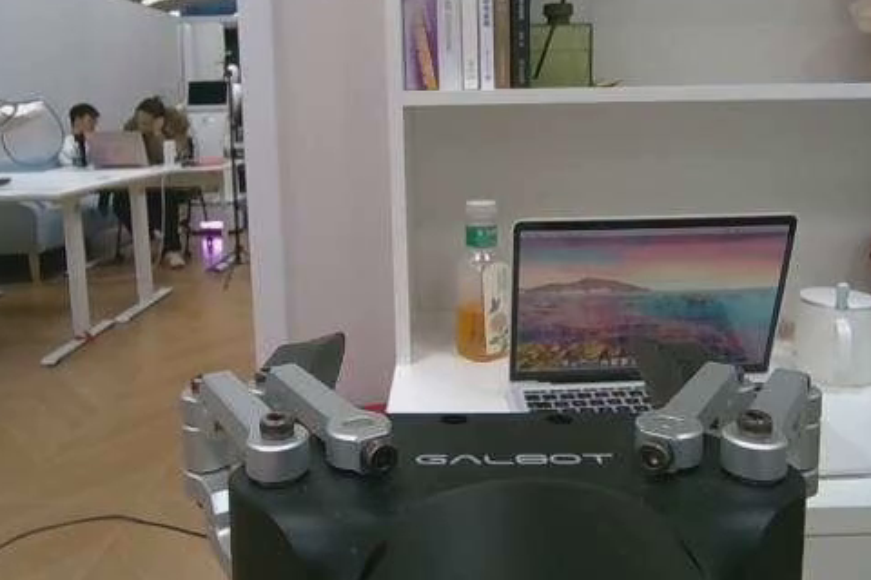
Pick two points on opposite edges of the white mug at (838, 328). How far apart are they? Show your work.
Real size ≈ 11.5 cm
Edge pixels: (838, 285), (838, 385)
Size in the image = 385 - 285 = 100 px
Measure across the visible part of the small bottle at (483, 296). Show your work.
Real size ≈ 20.3 cm
Edge pixels: (483, 200), (483, 359)
Size in the image = 359 - 200 = 159 px
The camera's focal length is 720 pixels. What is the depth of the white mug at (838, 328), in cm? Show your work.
Depth = focal length × real size / size in the image = 720 × 11.5 / 100 = 82.8 cm
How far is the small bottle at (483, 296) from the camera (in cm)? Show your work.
Depth = focal length × real size / size in the image = 720 × 20.3 / 159 = 91.9 cm
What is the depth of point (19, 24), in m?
5.07
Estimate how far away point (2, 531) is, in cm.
182.8
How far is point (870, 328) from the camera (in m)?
0.80
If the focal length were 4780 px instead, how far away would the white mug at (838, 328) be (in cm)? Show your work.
Depth = focal length × real size / size in the image = 4780 × 11.5 / 100 = 549.7 cm
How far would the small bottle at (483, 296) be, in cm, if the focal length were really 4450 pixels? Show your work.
Depth = focal length × real size / size in the image = 4450 × 20.3 / 159 = 568.1 cm
